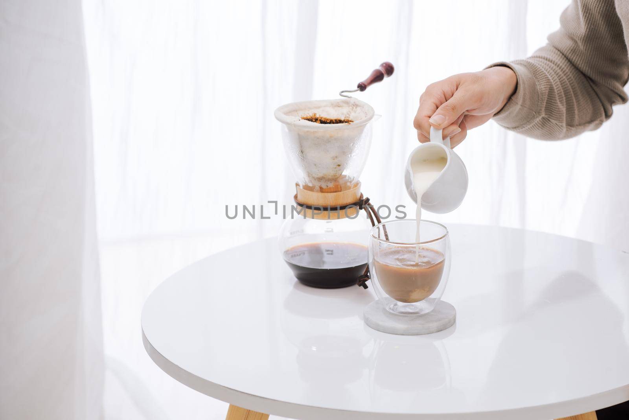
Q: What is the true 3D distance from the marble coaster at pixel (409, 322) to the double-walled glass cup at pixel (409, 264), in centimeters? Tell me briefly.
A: Around 6cm, point to point.
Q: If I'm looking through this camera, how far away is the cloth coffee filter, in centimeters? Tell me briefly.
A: 100cm, roughly.
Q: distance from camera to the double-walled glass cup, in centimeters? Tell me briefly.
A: The camera is 92cm from the double-walled glass cup.
